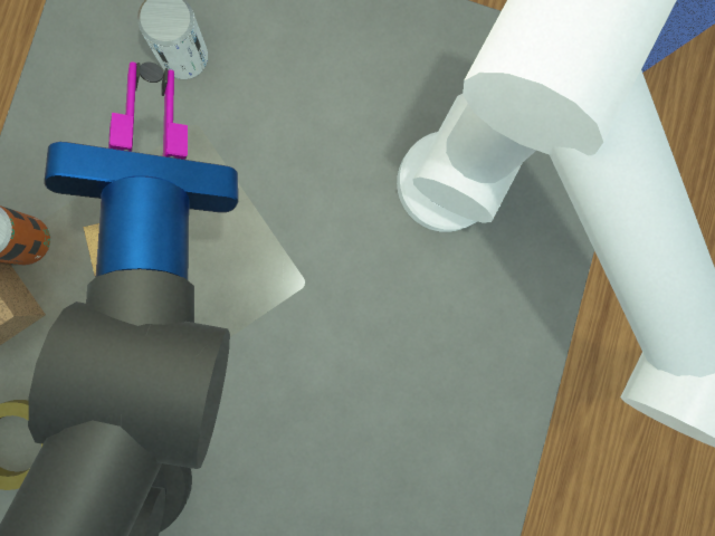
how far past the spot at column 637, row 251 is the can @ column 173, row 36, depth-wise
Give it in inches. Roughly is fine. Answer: 11 in.
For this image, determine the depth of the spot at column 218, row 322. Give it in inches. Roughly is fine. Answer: 34 in.
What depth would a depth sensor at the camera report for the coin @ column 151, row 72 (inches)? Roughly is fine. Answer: 21 in.
